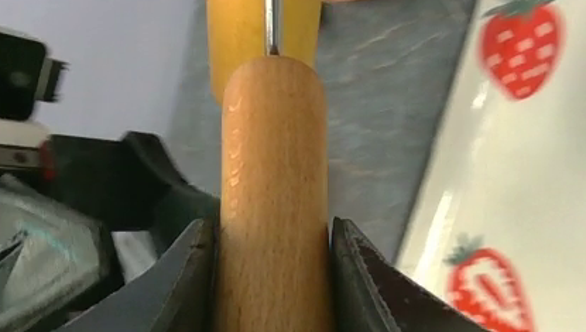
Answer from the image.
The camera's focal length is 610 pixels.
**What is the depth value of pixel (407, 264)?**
15.2 inches.

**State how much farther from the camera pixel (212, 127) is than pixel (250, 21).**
17.2 inches.

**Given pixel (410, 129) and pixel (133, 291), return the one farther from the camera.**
Pixel (410, 129).

